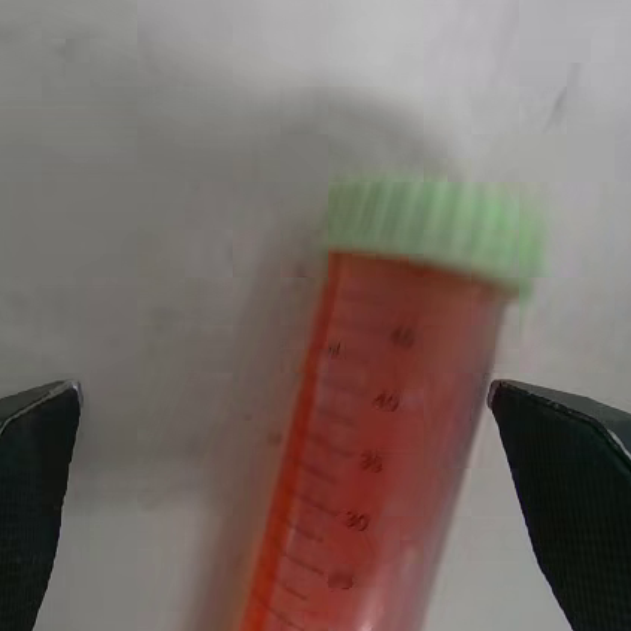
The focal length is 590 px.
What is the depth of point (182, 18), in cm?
10.0
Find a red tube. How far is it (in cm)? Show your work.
Location: (367, 485)
Opposite edges: (287, 433), (464, 470)
Size in pixels = √((464 − 287)² + (470 − 433)²) = 181 px
Real size ≈ 3.0 cm
Distance from the camera = focal length × real size ÷ size in pixels = 590 × 3.0 ÷ 181 = 9.8 cm
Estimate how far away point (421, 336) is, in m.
0.09
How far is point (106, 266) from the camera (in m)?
0.10
